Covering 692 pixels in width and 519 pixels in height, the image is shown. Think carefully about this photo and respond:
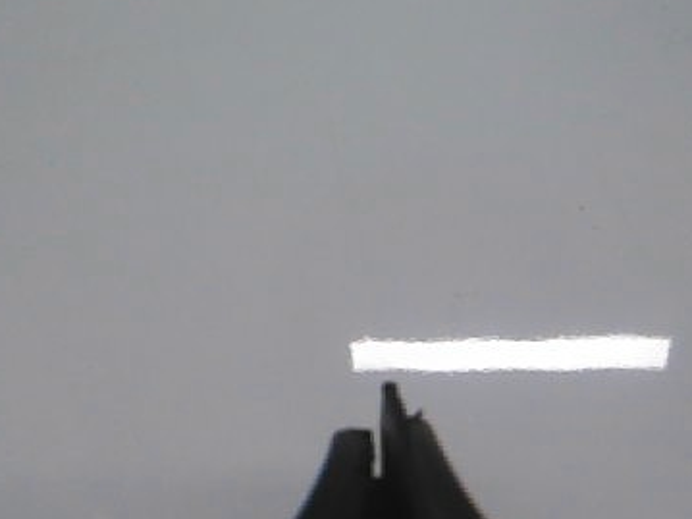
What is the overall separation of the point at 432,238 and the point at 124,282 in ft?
0.372

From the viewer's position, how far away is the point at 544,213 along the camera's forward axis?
339 mm

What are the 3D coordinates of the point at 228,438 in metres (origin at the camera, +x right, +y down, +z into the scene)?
(-0.041, 0.063, 0.337)

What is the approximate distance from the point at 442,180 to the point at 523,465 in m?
0.104

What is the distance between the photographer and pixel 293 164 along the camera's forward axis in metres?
0.349

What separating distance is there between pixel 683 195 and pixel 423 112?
98mm

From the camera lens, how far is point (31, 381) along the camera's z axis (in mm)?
346

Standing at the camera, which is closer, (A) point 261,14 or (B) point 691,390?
(B) point 691,390

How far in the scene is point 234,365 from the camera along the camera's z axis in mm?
341

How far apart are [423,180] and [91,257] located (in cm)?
12.5

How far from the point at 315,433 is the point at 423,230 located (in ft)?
0.267

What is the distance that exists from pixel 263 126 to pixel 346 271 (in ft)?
0.206

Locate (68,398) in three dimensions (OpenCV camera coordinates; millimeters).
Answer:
(-99, 49, 344)

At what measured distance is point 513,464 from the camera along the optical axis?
328 mm

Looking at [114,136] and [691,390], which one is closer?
[691,390]

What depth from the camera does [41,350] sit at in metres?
0.348

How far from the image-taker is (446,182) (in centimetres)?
34.3

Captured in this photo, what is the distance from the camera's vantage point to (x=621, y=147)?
1.116 feet

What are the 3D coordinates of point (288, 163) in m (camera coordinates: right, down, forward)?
(-0.021, -0.036, 0.350)

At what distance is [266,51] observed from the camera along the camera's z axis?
357mm
